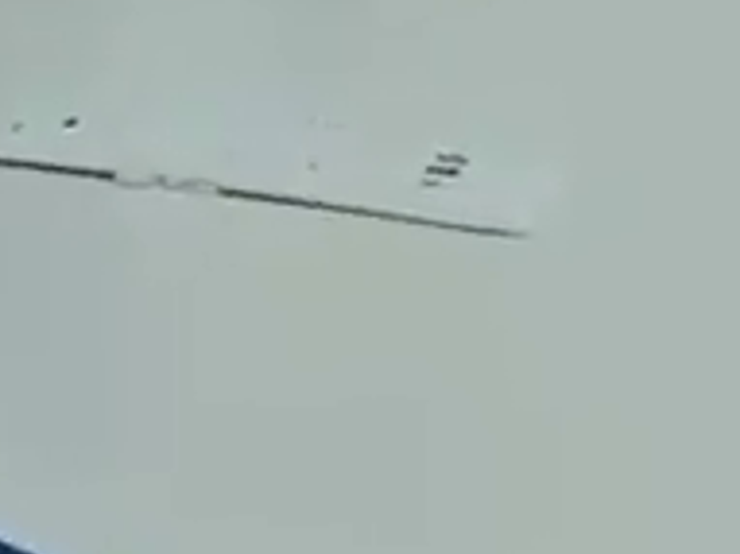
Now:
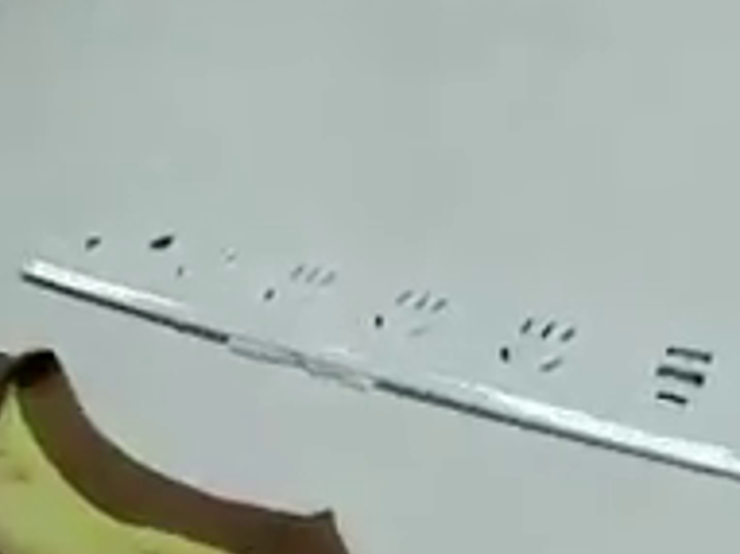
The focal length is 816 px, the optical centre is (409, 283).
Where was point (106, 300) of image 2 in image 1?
[24, 162]
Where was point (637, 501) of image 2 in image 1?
[395, 246]
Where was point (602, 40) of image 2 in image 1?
out of view
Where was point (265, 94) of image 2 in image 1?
[160, 23]
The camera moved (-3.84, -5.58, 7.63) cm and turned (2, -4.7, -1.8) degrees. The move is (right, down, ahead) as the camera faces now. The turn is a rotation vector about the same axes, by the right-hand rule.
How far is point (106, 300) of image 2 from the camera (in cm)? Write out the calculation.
In image 1: (24, 162)
Lens distortion: too large to triangulate
Estimated depth ≈ 29.7 cm
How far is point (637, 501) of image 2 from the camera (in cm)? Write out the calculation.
In image 1: (395, 246)
Lens distortion: too large to triangulate
Estimated depth ≈ 18.9 cm
